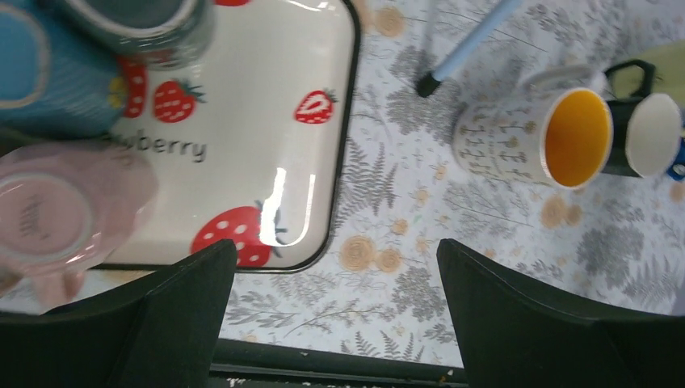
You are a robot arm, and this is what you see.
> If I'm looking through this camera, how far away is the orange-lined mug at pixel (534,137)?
287 millimeters
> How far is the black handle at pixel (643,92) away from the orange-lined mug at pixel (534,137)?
163 millimeters
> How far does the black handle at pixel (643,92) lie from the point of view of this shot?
345 millimeters
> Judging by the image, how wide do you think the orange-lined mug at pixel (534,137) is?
84 millimeters
